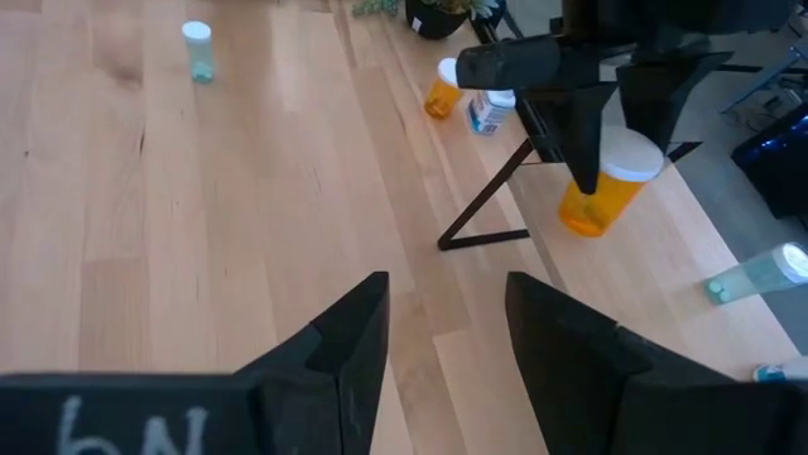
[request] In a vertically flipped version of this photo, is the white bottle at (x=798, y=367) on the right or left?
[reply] right
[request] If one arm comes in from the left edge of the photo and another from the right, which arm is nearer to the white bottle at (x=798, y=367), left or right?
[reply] right
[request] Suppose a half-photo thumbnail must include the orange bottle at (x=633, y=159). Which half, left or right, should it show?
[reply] right
